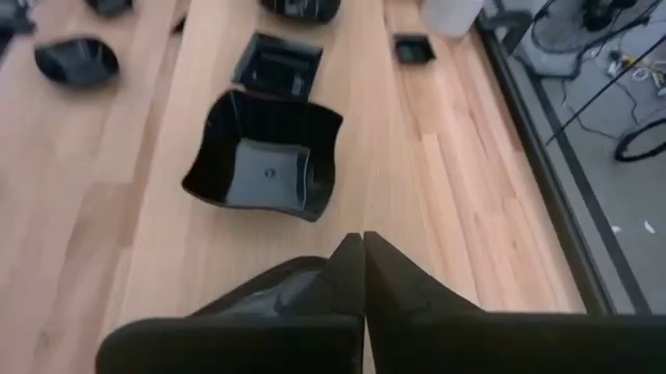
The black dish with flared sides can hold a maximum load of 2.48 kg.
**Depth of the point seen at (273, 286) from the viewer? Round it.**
8 inches.

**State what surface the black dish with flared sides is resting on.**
It is resting on a light wooden tabletop.

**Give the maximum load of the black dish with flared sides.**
2.48 kg

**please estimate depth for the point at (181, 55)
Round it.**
11 inches.

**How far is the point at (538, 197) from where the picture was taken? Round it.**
18 inches.

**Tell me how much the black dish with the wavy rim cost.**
I can't tell its price from the photo.

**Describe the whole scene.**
A wooden tabletop holds several black items, including a dish with flared sides near the middle, and part of a white object shows at the top edge. Dark gripper parts fill the bottom of the view. Cables and other equipment lie on a grey floor to the right.

